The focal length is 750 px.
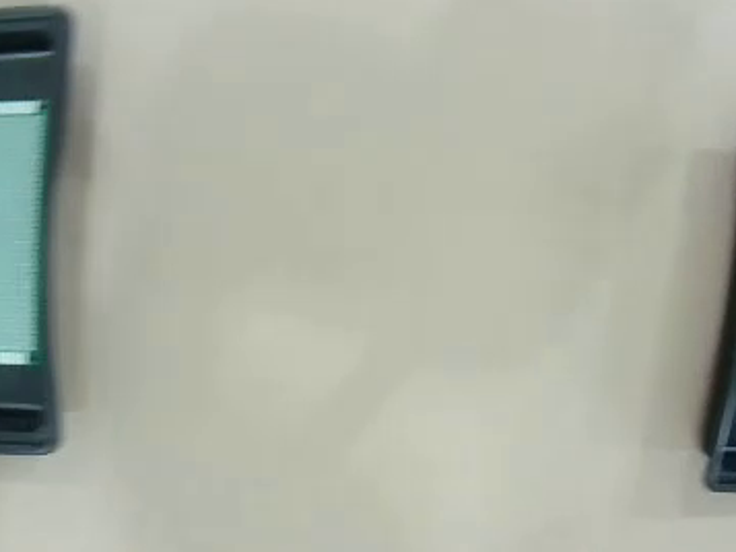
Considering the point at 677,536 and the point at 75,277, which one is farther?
the point at 677,536

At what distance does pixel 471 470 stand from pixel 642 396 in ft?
0.315

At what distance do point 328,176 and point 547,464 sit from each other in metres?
0.176

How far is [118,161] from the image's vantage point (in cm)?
31.6

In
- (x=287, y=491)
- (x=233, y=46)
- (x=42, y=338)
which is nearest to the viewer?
(x=42, y=338)

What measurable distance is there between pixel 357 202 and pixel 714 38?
20.5 cm

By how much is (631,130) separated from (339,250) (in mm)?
153

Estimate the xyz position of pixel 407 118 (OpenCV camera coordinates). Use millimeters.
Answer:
(17, -71, 330)

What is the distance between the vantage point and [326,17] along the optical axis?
0.321 metres

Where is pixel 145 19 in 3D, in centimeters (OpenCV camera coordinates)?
(-9.9, -11.7, 31.2)

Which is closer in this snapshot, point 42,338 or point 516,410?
point 42,338

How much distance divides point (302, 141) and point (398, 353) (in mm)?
106

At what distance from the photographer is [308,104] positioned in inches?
12.74

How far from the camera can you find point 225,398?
0.331m

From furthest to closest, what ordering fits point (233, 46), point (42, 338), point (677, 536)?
1. point (677, 536)
2. point (233, 46)
3. point (42, 338)

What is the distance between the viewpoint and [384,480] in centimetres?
34.4

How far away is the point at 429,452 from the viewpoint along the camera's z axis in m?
0.345

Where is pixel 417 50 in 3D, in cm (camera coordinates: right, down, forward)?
(2.2, -10.3, 32.7)

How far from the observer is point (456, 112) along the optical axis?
33.2 cm

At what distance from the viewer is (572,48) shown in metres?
0.335

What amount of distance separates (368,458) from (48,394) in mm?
149

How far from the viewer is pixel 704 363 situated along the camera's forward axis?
35.8 centimetres
